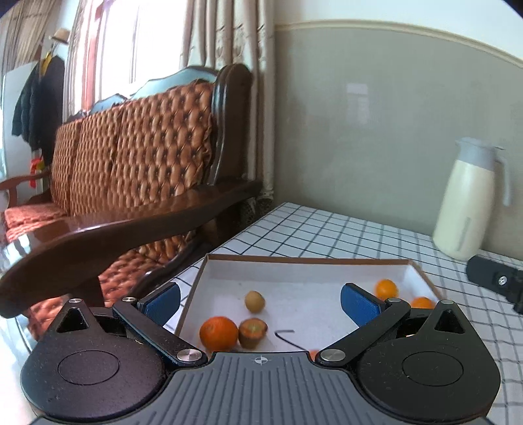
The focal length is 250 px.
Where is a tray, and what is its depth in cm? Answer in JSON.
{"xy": [420, 273], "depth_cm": 31.7}
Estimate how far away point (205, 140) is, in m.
0.576
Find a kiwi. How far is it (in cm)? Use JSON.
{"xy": [253, 331], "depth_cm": 24.5}
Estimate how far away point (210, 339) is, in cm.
22.8
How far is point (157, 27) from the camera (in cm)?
83.8
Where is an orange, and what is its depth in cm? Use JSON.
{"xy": [218, 333], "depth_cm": 23.0}
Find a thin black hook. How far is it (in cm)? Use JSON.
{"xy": [276, 334], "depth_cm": 26.9}
